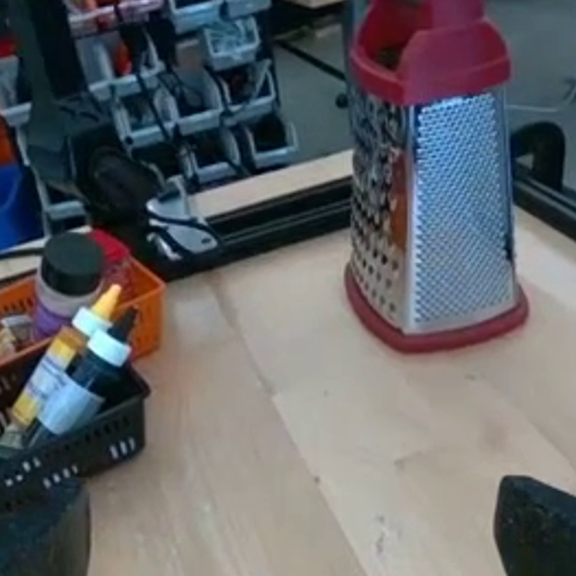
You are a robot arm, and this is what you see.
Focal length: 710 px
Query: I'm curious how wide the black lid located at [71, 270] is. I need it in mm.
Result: 43mm
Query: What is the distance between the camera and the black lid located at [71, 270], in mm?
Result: 521mm
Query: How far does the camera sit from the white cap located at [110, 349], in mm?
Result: 475mm
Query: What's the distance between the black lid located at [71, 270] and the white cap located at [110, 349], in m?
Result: 0.084m
